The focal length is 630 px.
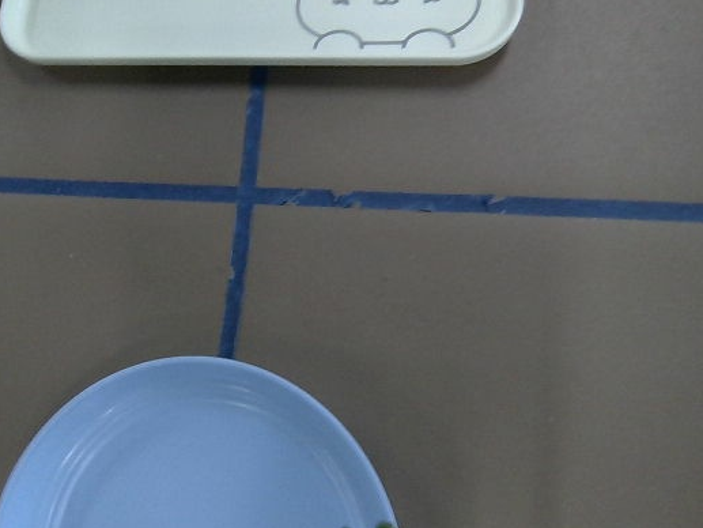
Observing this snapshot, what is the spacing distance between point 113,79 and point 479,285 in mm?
246

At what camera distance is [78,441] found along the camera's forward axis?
0.315 m

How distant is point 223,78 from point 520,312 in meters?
0.212

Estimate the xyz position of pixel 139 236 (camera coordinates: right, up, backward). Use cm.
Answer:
(-12.0, 1.6, -35.1)

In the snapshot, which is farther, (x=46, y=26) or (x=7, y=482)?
(x=46, y=26)

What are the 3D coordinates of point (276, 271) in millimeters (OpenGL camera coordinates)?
(-40, -4, -338)

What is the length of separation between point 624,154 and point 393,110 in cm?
12.1

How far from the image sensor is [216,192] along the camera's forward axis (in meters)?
0.351

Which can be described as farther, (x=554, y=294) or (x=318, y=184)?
(x=318, y=184)

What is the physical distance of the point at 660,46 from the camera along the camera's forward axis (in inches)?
13.36

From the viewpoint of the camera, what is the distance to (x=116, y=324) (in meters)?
0.342

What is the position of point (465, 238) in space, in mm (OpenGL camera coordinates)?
(59, 13, -330)

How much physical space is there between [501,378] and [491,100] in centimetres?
14.8

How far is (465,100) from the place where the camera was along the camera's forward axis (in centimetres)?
34.6

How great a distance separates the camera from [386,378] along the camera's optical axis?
318 mm

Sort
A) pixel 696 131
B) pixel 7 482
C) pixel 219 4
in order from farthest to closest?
pixel 219 4
pixel 696 131
pixel 7 482

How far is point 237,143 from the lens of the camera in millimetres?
356

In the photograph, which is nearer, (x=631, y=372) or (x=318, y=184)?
(x=631, y=372)

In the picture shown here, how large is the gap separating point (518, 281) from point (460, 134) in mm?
85

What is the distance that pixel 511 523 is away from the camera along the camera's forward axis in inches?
11.71

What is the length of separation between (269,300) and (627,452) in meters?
0.190

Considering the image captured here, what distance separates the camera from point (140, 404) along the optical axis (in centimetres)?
31.8

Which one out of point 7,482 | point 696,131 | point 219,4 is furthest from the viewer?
point 219,4
